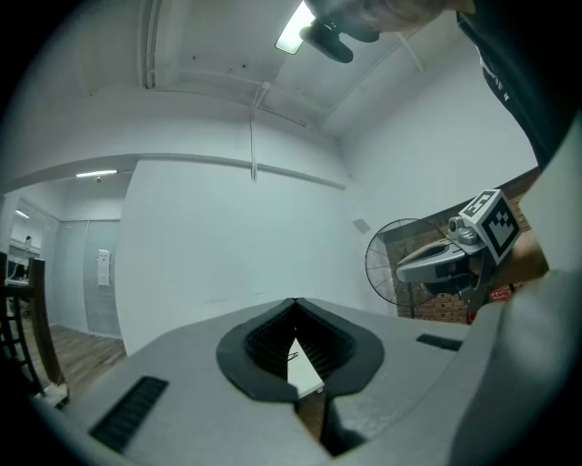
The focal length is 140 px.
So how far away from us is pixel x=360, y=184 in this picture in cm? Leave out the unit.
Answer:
178.9
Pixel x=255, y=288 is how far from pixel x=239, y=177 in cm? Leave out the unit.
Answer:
93.9
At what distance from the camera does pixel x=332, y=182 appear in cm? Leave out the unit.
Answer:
167.9
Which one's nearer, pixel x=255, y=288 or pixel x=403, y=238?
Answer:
pixel x=255, y=288
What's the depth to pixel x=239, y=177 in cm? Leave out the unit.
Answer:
113.5
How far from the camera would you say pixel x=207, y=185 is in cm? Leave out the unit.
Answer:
97.8
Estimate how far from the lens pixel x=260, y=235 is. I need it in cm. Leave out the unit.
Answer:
107.7
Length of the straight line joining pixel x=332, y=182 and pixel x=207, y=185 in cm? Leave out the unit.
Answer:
141.1
